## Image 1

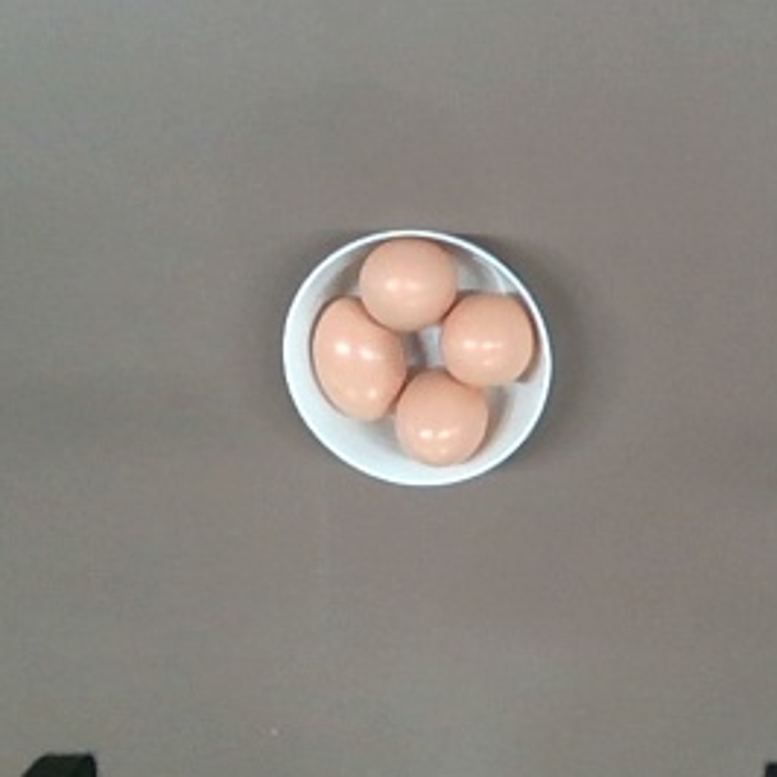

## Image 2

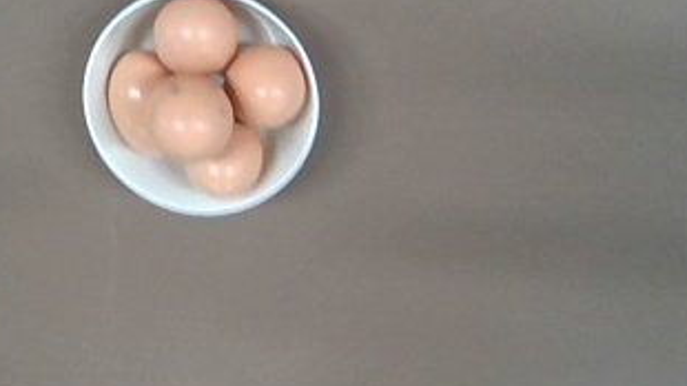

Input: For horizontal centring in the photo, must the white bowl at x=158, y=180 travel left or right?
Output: right
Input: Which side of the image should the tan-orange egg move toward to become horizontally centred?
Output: right
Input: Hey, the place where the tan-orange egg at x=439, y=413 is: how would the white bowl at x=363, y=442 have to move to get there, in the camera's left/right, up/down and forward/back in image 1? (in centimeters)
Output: right by 3.7, then up by 1.4, then back by 2.7
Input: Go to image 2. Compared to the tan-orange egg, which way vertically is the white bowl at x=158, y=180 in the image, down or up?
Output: down
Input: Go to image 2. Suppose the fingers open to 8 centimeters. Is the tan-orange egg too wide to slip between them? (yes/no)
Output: No.
